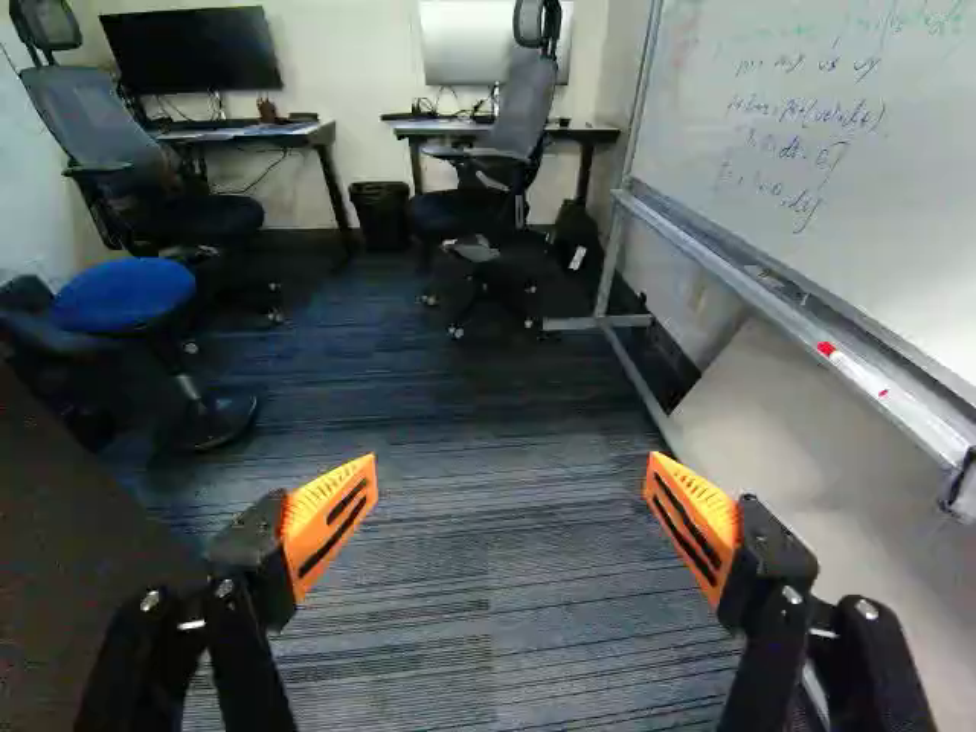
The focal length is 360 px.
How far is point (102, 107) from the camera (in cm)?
139.8
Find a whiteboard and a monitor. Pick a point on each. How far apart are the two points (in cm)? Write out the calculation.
Whiteboard: at (809, 122), depth ~ 62.7 cm
Monitor: at (208, 49), depth ~ 183.4 cm
Difference in the image plane ~ 244.9 cm
Depth difference = 183.4 - 62.7 = 120.7 cm
Total distance = sqrt(difference in the image plane**2 + depth difference**2) = sqrt(244.9**2 + 120.7**2) = 273.0 cm
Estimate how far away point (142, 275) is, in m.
0.96
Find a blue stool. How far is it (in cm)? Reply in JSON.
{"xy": [127, 298], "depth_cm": 91.1}
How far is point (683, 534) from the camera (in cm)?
14.6
